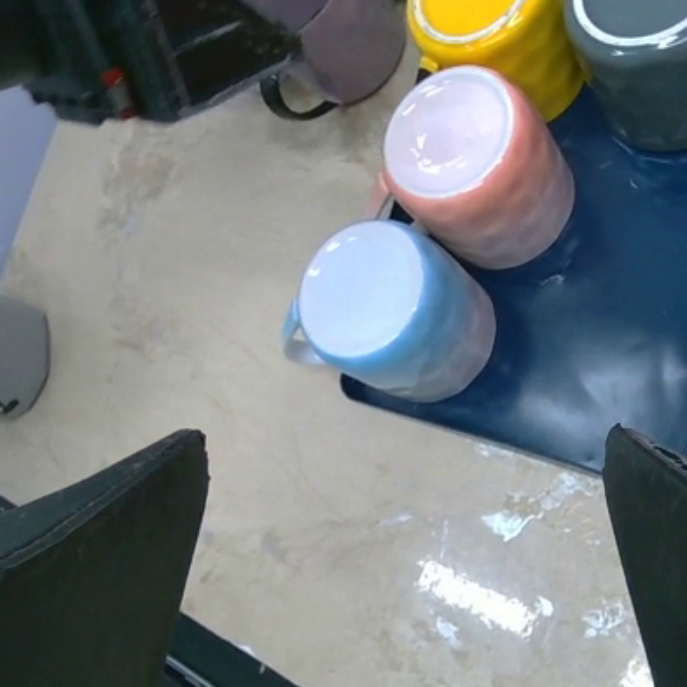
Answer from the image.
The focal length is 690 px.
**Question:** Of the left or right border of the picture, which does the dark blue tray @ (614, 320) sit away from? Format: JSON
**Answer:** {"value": "left"}

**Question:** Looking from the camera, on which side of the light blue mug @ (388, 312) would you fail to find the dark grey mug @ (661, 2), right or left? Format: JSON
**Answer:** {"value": "left"}

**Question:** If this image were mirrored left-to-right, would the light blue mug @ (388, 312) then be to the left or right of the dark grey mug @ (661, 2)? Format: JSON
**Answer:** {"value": "right"}

